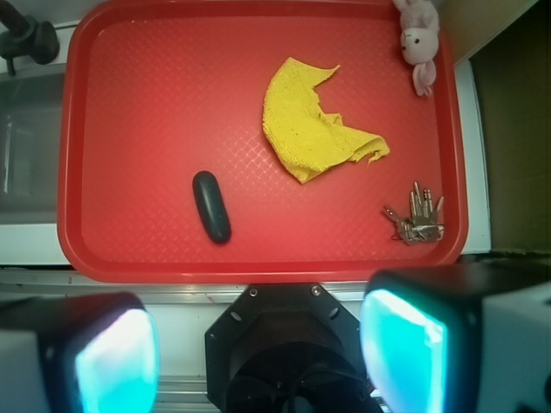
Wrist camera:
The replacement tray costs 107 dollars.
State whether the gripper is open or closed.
It is open.
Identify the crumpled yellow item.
It is a piece of yellow cloth.
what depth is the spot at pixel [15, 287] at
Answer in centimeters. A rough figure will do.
26 centimeters
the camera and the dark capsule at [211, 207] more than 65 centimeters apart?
no
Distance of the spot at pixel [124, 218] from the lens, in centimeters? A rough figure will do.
27 centimeters
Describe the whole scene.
A red tray holds a yellow cloth, a dark elongated object with rounded ends and a bunch of keys, with a pink plush toy at its upper right edge. Part of a sink and a tap shows on the left. The gripper is at the bottom, with glowing cyan pads on its two fingers.
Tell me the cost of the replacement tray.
107 dollars
